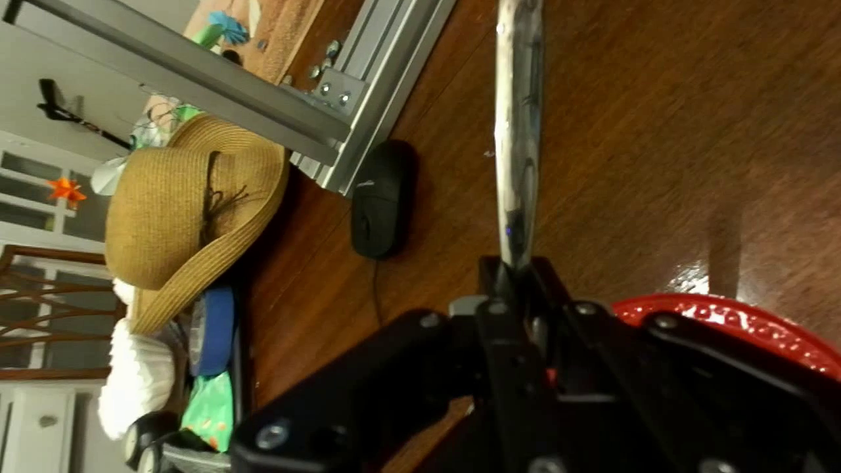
After a 90-degree counterclockwise rotation of the image, is the straw hat positioned above or below the black mouse? below
In the camera view, does sliding the black mouse away from the straw hat mean moving it right or left? right
